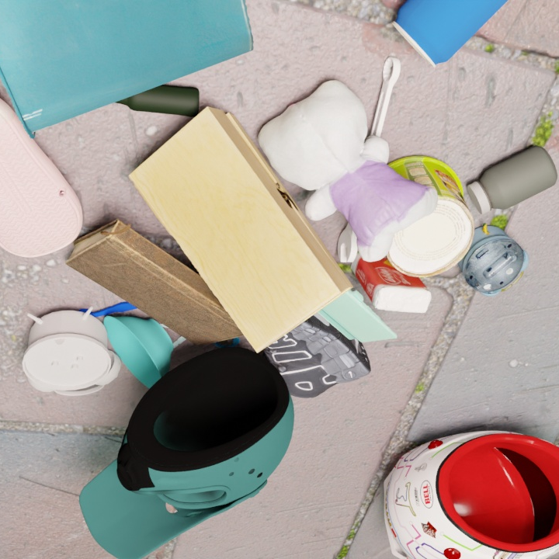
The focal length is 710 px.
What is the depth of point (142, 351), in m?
0.922
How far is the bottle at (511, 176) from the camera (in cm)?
94.3
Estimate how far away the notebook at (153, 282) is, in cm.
85.3
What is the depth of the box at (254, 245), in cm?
81.2
